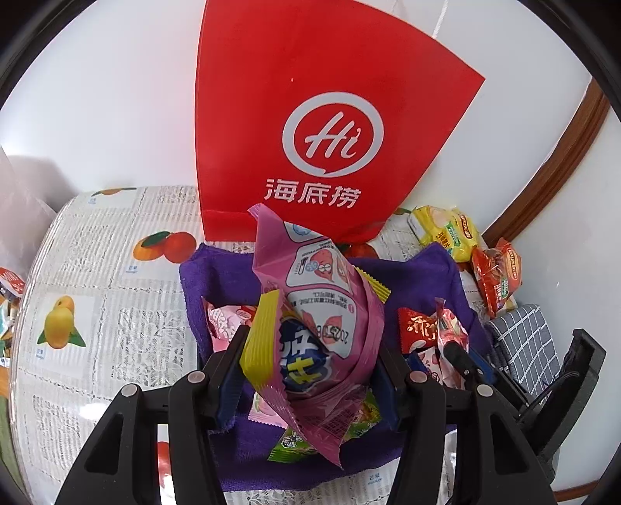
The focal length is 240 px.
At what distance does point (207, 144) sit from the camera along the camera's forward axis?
162 mm

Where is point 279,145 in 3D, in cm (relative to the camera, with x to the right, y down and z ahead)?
(-2.2, -10.0, 17.3)

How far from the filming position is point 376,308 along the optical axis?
3.96 inches

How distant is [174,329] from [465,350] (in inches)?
11.01

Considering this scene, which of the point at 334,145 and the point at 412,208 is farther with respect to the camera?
the point at 412,208

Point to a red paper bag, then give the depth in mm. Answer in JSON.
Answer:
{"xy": [322, 128], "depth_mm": 162}

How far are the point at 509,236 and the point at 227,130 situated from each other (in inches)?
28.06

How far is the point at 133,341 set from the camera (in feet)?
0.588

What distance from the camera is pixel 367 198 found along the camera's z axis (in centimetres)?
23.9

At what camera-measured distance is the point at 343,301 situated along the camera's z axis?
3.68 inches

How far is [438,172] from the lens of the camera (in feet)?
1.174

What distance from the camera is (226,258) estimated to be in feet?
0.726

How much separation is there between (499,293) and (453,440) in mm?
256

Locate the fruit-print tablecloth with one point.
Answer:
(97, 291)

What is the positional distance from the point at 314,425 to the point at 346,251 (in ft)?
0.826

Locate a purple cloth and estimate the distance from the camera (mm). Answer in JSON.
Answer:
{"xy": [217, 280], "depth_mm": 217}

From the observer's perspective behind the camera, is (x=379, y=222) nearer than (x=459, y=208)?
Yes

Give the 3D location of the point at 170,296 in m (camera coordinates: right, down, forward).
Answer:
(-0.141, 0.027, 0.218)

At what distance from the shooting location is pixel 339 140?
0.173 metres

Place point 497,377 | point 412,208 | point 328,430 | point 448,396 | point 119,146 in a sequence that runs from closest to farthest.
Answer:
point 448,396, point 328,430, point 497,377, point 119,146, point 412,208
